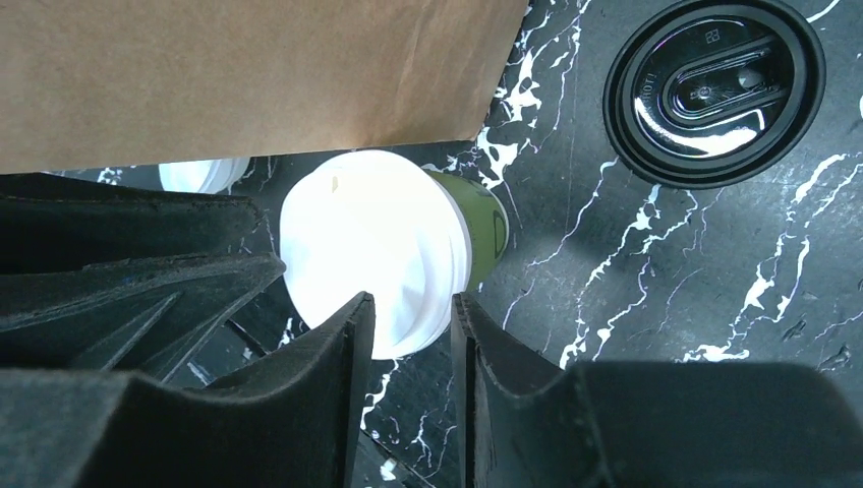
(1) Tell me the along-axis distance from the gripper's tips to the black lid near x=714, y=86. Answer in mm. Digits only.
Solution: 98
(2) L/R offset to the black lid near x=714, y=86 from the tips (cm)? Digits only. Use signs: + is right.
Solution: 13.6
